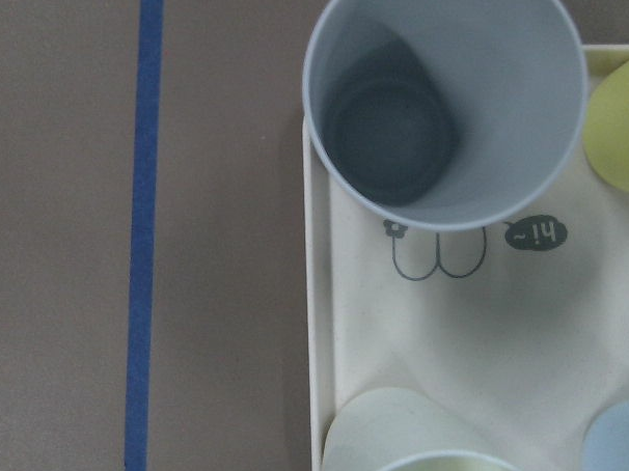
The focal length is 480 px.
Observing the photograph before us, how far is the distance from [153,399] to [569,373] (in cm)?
18.8

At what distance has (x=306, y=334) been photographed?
214 mm

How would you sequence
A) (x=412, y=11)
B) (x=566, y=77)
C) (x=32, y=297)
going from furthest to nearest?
(x=32, y=297)
(x=412, y=11)
(x=566, y=77)

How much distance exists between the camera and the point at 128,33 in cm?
20.7

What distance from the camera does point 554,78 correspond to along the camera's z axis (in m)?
0.140

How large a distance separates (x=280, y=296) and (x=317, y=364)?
0.110ft

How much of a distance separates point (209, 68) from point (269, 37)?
29 mm

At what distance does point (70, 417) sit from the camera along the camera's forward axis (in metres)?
0.210

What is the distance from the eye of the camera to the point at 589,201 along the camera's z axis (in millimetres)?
217

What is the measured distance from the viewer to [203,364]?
21.2 cm

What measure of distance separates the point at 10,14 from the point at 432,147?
0.189 m

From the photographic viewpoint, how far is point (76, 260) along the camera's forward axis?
0.208 m

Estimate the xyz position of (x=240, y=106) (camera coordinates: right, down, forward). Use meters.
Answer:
(-0.032, -0.056, 0.210)

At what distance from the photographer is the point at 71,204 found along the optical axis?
208mm

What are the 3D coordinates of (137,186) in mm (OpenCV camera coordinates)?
(-77, -21, 209)

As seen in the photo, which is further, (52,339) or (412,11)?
(52,339)

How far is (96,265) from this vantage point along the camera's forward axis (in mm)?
209

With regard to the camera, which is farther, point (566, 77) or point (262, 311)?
point (262, 311)

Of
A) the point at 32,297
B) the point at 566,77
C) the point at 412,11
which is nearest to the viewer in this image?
the point at 566,77

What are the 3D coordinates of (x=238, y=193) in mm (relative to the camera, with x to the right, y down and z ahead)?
(-33, -18, 211)

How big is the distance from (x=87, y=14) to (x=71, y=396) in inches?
6.54

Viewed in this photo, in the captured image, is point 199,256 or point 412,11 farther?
point 199,256

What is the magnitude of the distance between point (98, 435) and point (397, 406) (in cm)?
13.2
